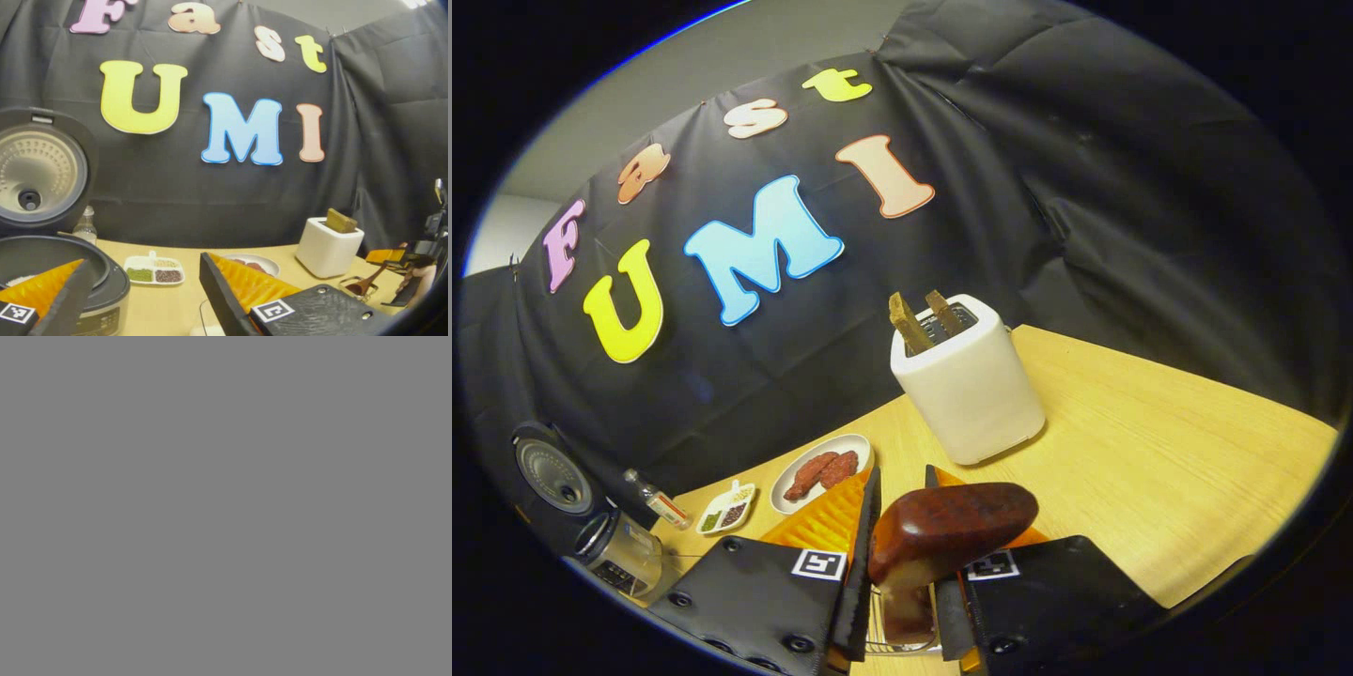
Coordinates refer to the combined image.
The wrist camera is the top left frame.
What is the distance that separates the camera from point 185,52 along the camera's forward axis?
35.31 inches

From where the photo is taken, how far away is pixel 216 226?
0.933 m

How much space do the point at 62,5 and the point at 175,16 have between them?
617mm

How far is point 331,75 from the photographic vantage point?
4.011ft

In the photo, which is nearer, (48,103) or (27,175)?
(27,175)

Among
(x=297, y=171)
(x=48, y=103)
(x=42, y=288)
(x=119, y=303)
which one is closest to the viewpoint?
(x=42, y=288)

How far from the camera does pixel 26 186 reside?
0.275 m

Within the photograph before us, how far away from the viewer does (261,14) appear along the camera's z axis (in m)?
1.088

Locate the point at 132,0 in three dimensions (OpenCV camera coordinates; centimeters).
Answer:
(-38.7, -100.4, 82.6)

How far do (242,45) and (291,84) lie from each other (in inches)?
13.03

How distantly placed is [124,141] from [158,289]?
59.2 cm

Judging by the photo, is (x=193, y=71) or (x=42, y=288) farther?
(x=193, y=71)

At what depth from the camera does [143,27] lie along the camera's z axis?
2.741 feet

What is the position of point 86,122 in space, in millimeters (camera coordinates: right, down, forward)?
(-496, -192, 715)

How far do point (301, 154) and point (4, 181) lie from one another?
1.121 metres

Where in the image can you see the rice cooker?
(104, 324)

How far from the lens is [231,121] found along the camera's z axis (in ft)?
3.094

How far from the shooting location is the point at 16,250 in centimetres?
23.8
